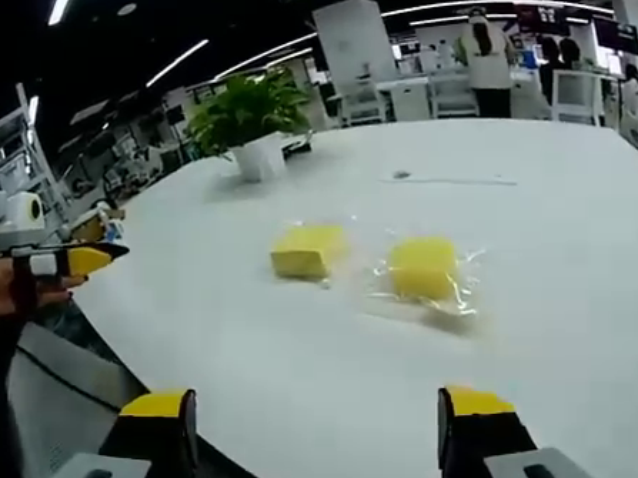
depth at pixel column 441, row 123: 100.3 cm
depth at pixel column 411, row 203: 52.1 cm
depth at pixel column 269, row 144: 86.3 cm
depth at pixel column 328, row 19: 447.4 cm
